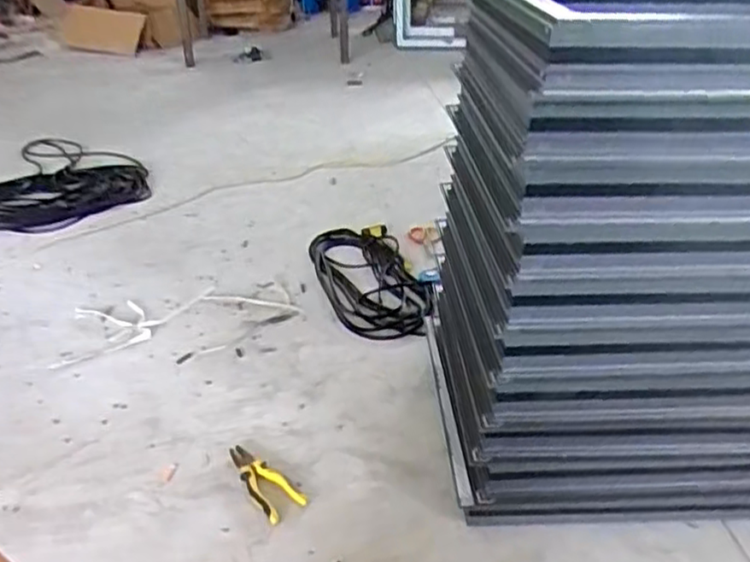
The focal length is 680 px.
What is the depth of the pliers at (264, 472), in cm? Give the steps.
Opposite edges: (229, 450), (280, 519)
Actual size parallel to the image plane ≈ 15.4 cm
Size in pixels = √((280 - 229)² + (519 - 450)²) = 86 px
Depth = focal length × actual size / size in pixels = 680 × 15.4 / 86 = 121.8 cm
